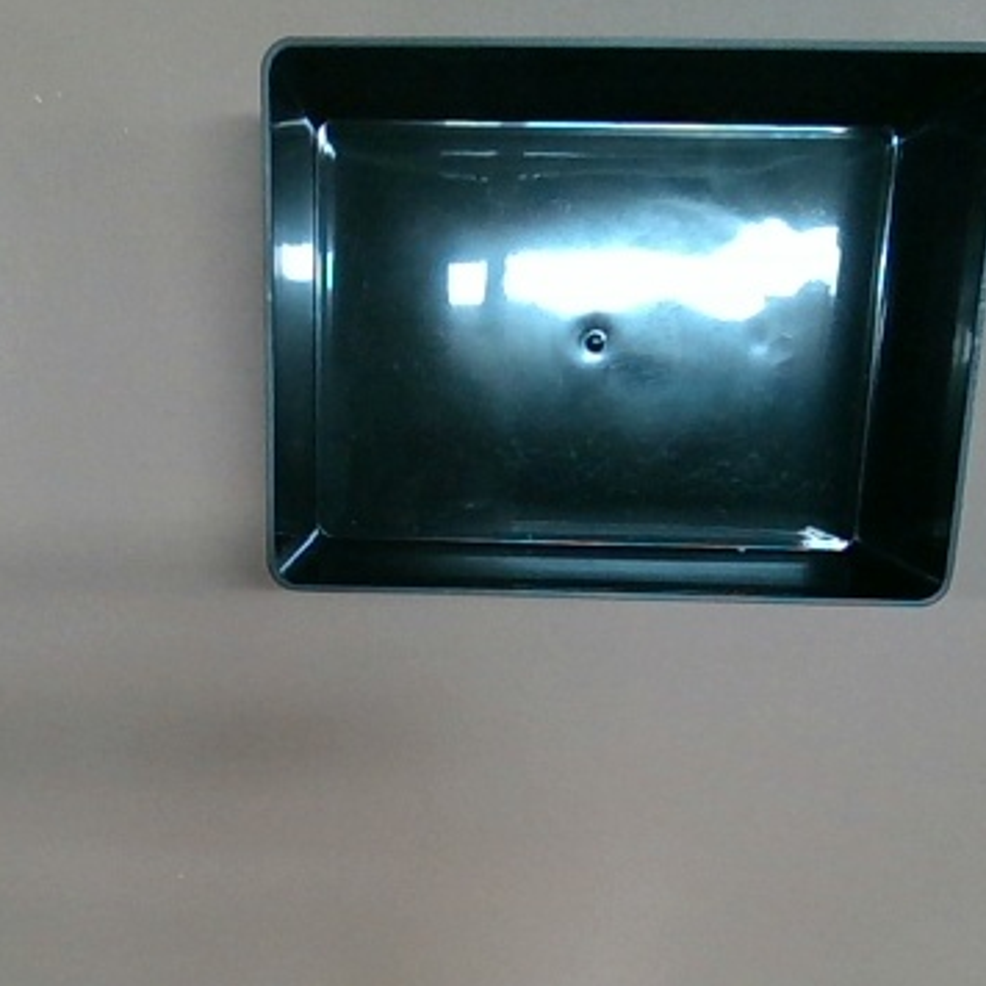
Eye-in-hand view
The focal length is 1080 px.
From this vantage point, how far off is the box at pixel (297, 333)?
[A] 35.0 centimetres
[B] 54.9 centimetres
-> [B] 54.9 centimetres
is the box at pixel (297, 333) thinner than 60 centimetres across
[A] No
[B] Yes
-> [B] Yes
